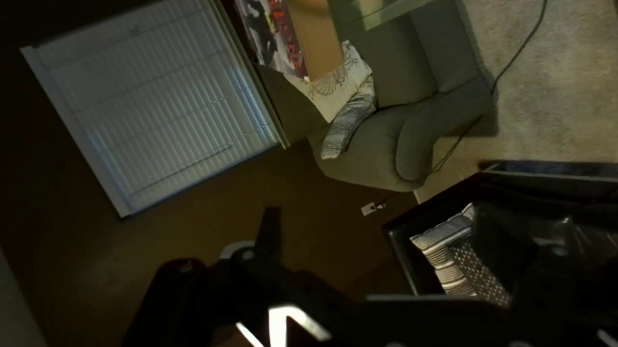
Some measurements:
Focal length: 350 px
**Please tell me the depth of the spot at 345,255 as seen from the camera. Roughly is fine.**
Looking through the camera, the spot at 345,255 is about 9 feet away.

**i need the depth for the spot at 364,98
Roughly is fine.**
Seen from the camera, the spot at 364,98 lies at a depth of 7 feet.

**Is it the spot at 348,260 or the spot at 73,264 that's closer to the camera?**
Checking the spot at 348,260 against the spot at 73,264, the one with less depth is the spot at 73,264.

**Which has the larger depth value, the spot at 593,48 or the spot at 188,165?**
Seen from the camera, of the spot at 593,48 and the spot at 188,165 the further one is the spot at 188,165.

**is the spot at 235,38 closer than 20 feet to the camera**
Yes.

